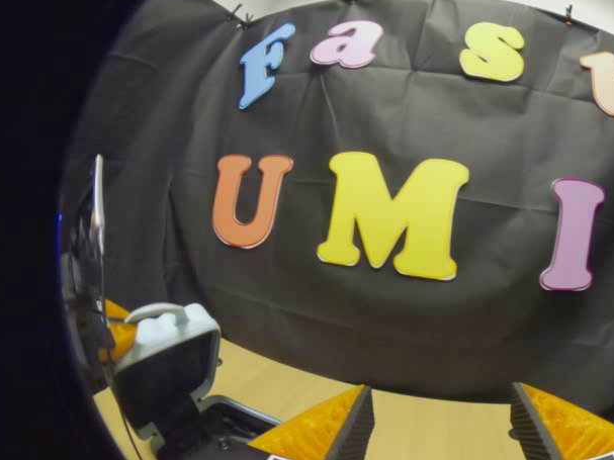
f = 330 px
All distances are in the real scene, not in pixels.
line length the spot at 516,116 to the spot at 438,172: 295 millimeters
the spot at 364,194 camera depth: 803 millimeters
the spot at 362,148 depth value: 828 millimeters
